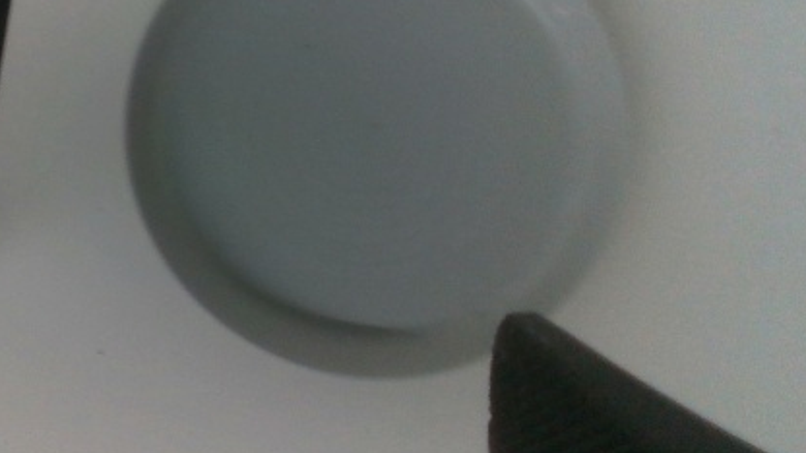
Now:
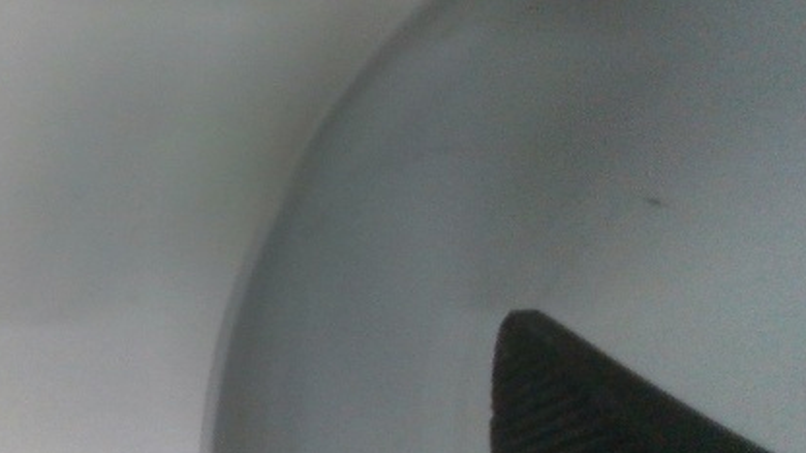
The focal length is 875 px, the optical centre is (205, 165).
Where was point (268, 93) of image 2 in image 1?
[193, 10]
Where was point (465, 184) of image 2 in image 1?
[266, 52]
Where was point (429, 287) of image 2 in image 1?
[249, 92]
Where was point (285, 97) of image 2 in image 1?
[200, 12]
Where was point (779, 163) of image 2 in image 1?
[397, 57]
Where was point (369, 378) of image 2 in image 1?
[222, 127]
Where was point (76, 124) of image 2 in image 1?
[123, 15]
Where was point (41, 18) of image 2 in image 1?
out of view
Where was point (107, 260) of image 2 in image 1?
[126, 66]
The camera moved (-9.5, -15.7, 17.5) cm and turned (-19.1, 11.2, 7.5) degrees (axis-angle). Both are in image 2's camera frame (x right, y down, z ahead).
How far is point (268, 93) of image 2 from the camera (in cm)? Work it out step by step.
Same point in image 1: (193, 10)
Lens distortion: small
Without the rotation = (193, 10) rotated by (19.1, -11.2, -7.5) degrees = (-40, -316)
Disparity in y = -316 - 93 = -409 px
Pixels from centre = -316 - 165 = -481 px
Depth = (focal length * move down - pixels from centre * move ahead) / disparity = (875 * (-15.7) - (-481) * 17.5) / (-409) = (-13737.5 - (-8417.5)) / (-409) = -5320 / (-409) = 13.0 cm
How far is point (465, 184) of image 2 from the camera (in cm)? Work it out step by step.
Same point in image 1: (266, 52)
Lens distortion: small
Without the rotation = (266, 52) rotated by (19.1, -11.2, -7.5) degrees = (52, -269)
Disparity in y = -269 - 184 = -453 px
Pixels from centre = -269 - 165 = -434 px
Depth = (focal length * move down - pixels from centre * move ahead) / disparity = (875 * (-15.7) - (-434) * 17.5) / (-453) = (-13737.5 - (-7595)) / (-453) = -6142.5 / (-453) = 13.6 cm
